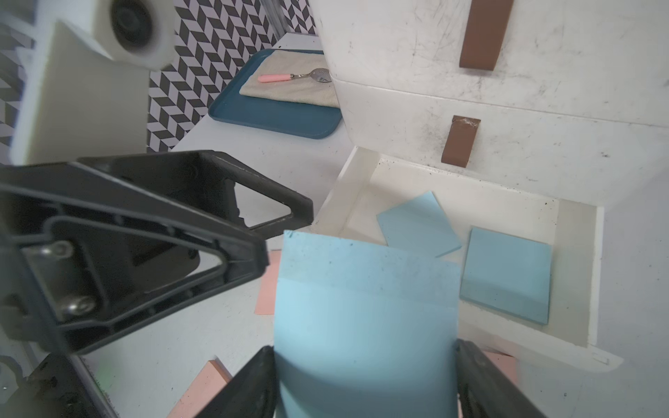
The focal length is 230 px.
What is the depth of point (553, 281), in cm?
23.3
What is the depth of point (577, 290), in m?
0.194
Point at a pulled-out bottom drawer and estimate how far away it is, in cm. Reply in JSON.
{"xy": [379, 180], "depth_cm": 33.1}
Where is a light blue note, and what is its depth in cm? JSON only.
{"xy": [366, 312], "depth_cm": 8.5}
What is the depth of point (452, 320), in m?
0.093
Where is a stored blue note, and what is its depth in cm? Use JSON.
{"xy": [416, 230], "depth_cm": 28.8}
